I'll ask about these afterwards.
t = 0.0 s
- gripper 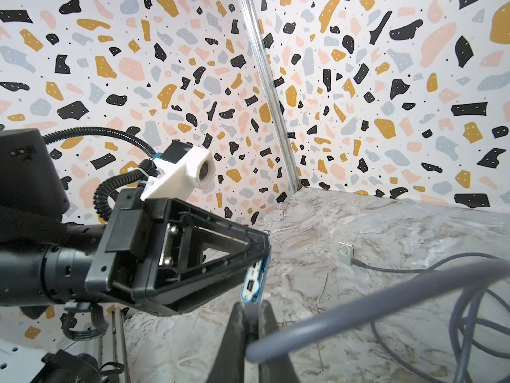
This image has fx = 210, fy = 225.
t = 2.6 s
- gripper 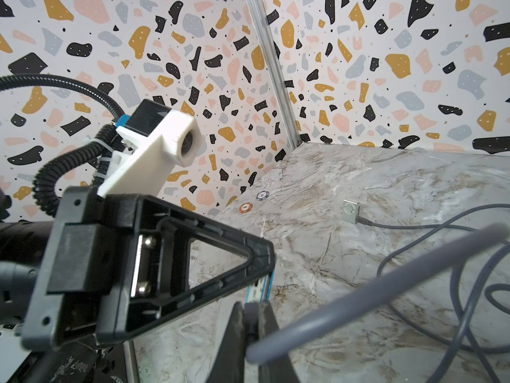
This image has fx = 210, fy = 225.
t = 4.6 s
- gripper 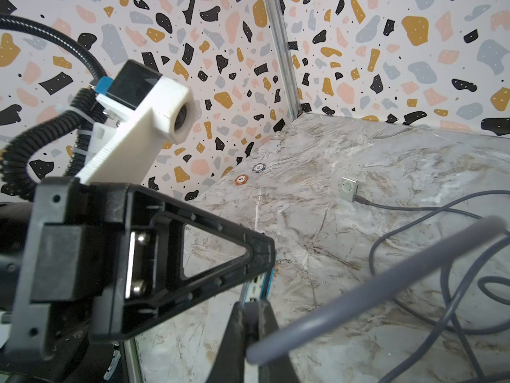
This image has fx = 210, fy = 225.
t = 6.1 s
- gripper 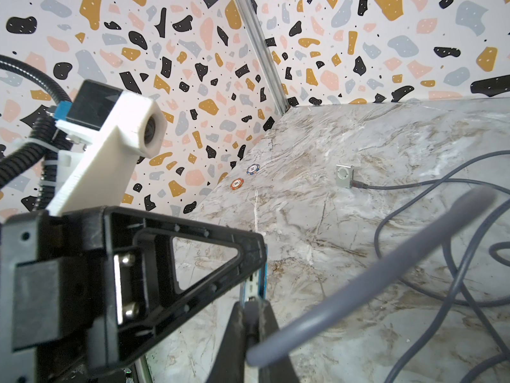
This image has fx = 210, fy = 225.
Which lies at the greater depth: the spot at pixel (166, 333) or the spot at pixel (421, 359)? the spot at pixel (421, 359)
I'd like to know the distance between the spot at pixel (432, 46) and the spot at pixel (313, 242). 0.439 metres
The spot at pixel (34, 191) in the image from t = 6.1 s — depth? 0.454 metres
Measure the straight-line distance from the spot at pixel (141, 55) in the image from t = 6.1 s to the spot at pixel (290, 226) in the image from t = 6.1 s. 0.519 metres
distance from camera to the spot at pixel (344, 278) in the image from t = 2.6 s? 0.346 metres
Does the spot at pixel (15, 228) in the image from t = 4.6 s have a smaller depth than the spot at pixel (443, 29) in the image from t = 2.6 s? yes
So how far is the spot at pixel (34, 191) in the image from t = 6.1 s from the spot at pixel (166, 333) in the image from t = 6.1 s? 0.568 metres
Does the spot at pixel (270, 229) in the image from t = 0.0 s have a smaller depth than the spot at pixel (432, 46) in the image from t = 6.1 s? no
